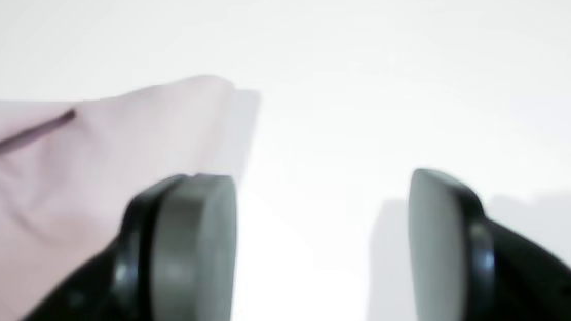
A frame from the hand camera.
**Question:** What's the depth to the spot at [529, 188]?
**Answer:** 23.0cm from the camera.

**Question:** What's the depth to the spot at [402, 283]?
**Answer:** 22.7cm from the camera.

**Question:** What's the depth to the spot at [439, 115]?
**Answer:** 25.3cm from the camera.

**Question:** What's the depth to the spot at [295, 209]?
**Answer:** 25.1cm from the camera.

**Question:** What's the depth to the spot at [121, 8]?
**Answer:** 32.1cm from the camera.

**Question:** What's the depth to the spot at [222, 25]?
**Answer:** 30.0cm from the camera.

